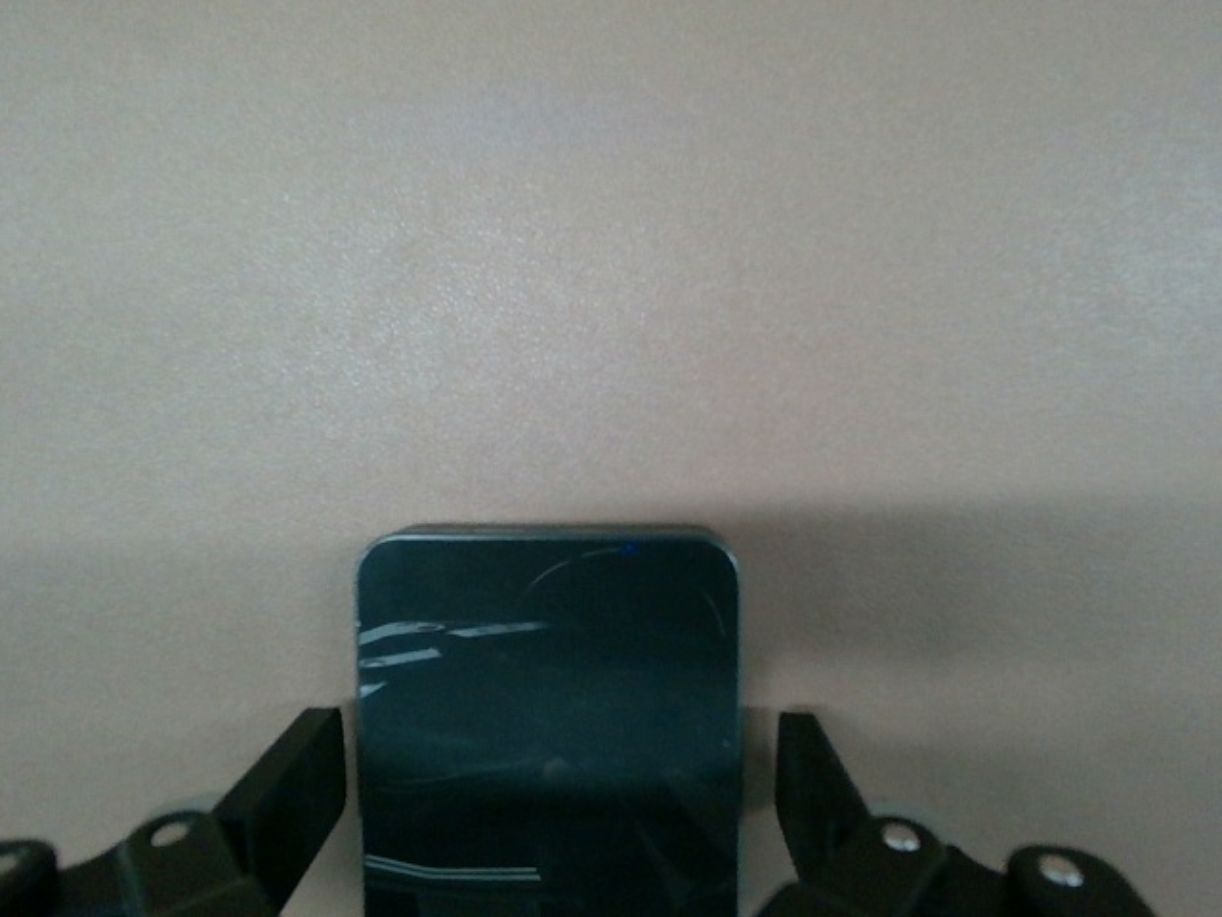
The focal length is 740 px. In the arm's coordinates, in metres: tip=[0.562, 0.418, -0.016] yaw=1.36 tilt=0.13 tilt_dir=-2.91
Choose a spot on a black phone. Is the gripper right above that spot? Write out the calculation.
Black phone: at (547, 707)
Where the gripper would land: (567, 730)
Error right in the image ≈ -0.001 m
Error up in the image ≈ 0.013 m
Image right, in the arm's axes = (cos(yaw), sin(yaw)) = (cos(1.36), sin(1.36)) = (0.209, 0.978)
Image up, in the arm's axes = (-sin(yaw), cos(yaw)) = (-0.978, 0.209)
Move = error right × image right + error up × image up = -0.001 × (0.209, 0.978) + 0.013 × (-0.978, 0.209) = (-0.013, 0.002) m
New position = tip + move = (0.562, 0.418) + (-0.013, 0.002) = (0.549, 0.420) m
Length of the move = √((-0.013)² + 0.002²) = 0.013 m
Lined up (within 0.02 m)? 0.013 < 0.02, so yes
